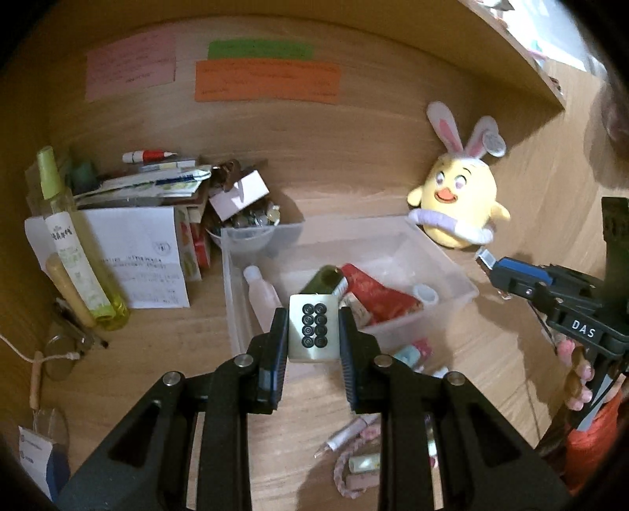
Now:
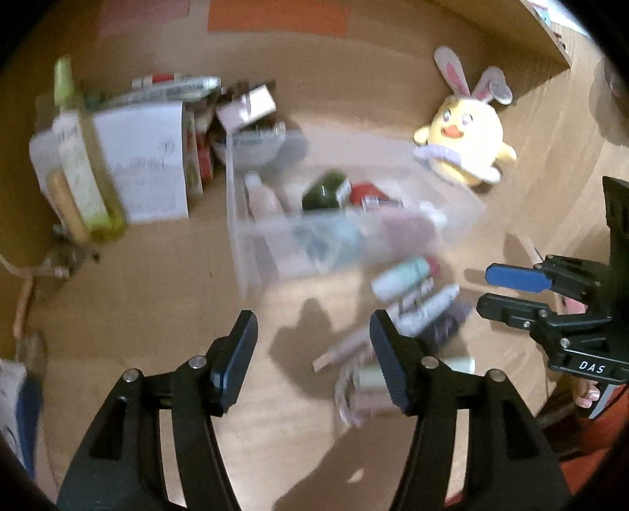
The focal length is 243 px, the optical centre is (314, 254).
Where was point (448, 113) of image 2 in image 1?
[442, 175]
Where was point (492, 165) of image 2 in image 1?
[486, 225]
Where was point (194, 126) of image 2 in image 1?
[188, 220]
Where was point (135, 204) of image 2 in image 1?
[136, 293]
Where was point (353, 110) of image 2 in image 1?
[346, 179]
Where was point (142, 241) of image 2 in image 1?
[146, 331]
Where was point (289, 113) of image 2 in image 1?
[282, 186]
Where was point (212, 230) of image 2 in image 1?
[214, 324]
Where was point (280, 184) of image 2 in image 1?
[276, 271]
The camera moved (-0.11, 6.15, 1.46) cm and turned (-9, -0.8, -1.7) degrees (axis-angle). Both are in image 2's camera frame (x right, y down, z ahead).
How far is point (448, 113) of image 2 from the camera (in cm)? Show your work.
Match in image 1: (442, 175)
Lens distortion: too large to triangulate
Depth ≈ 33.6 cm
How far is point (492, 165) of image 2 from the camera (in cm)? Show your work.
Match in image 1: (486, 225)
Lens distortion: too large to triangulate
Depth ≈ 33.9 cm
